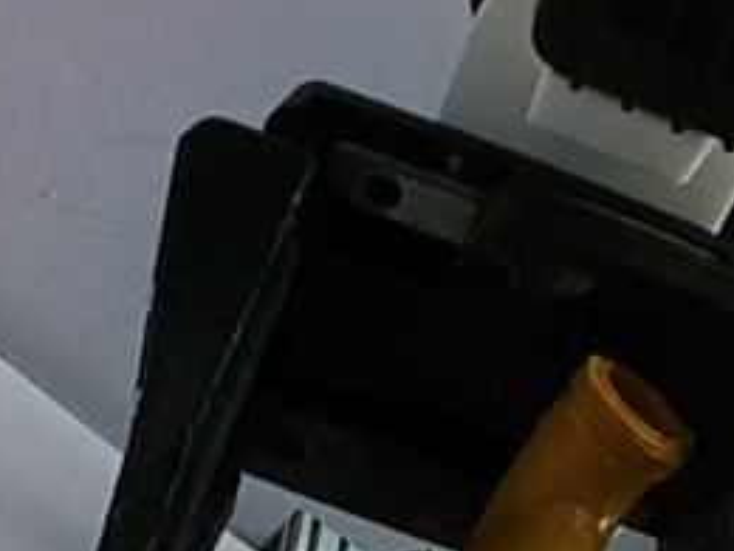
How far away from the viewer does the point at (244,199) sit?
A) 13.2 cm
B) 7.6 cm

A) 13.2 cm

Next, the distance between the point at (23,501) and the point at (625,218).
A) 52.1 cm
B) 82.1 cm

A) 52.1 cm

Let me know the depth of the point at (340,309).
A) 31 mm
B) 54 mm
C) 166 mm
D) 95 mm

C) 166 mm

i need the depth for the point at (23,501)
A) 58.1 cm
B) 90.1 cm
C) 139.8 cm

A) 58.1 cm

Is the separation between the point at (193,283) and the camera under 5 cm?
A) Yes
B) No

B) No

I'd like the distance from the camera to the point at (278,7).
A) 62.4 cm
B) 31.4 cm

A) 62.4 cm

